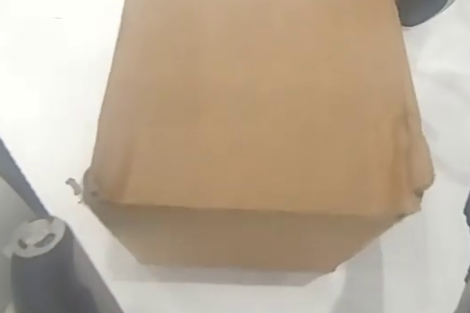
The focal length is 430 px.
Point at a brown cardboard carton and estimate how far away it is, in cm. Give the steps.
Pixel: (261, 136)
Edges: (104, 100), (425, 143)
Size in the image = √((425 - 104)² + (143 - 100)²) = 324 px
Physical size ≈ 8.1 cm
Distance = focal length · physical size / size in the image = 430 · 8.1 / 324 = 10.8 cm
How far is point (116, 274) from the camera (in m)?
0.161
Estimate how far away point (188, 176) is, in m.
0.100
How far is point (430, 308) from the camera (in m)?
0.172
